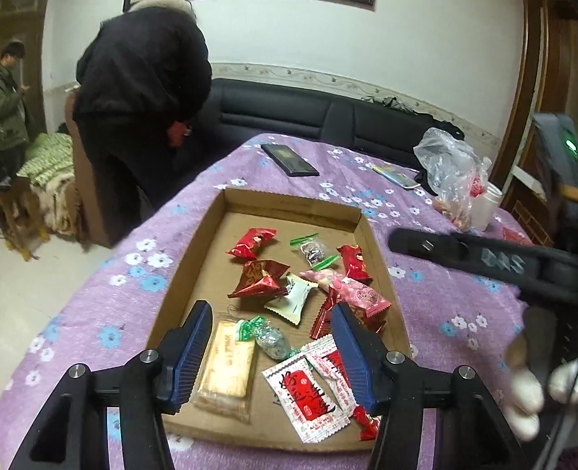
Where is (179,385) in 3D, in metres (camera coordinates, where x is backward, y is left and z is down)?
(-0.065, 0.034, 0.047)

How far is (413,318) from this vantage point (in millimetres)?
266

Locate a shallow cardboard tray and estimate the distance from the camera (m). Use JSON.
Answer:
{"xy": [206, 232], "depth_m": 0.291}

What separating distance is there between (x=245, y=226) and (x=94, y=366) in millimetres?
253

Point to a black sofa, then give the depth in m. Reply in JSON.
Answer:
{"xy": [315, 118], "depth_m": 1.412}

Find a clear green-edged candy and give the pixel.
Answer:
(313, 248)

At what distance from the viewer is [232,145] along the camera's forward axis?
1410 mm

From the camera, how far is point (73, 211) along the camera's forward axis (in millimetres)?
1056

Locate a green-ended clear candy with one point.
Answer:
(268, 336)

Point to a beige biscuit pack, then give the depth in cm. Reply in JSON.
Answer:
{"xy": [228, 369], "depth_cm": 17.5}

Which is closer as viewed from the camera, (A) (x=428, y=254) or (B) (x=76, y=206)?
(A) (x=428, y=254)

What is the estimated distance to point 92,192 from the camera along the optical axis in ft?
3.309

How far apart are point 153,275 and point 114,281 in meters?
0.044

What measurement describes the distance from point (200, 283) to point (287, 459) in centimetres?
18.7

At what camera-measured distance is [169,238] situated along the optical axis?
28.8 cm

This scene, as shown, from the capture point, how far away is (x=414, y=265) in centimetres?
34.6

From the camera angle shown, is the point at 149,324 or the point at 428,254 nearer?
the point at 428,254

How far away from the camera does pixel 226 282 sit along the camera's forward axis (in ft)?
0.852

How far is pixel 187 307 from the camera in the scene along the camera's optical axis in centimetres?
22.6

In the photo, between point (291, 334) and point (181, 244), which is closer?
point (291, 334)

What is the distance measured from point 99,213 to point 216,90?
1.011m

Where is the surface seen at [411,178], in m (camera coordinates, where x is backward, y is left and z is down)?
(-0.633, -0.332, -0.155)
